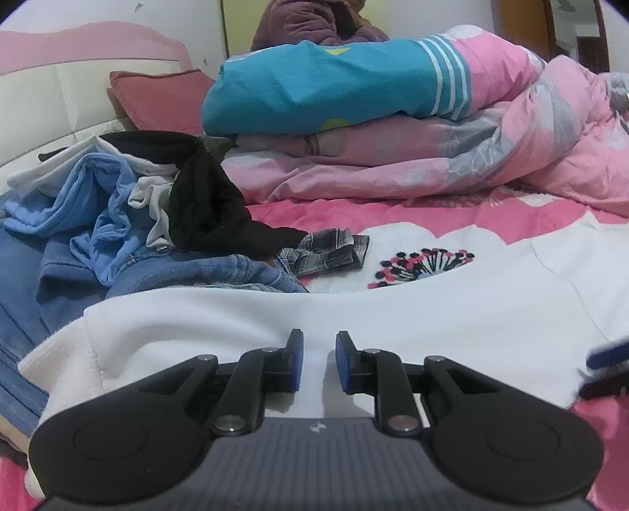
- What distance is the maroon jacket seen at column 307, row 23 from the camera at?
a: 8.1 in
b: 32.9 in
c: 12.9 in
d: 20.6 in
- d
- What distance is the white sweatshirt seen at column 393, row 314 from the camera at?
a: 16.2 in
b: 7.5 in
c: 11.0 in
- b
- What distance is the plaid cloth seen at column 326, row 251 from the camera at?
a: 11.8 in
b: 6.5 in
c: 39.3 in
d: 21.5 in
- a
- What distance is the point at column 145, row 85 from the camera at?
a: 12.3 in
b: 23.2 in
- b
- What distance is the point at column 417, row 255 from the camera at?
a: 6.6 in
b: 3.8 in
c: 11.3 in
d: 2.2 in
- c
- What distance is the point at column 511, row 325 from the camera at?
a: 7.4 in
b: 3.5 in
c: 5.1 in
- a
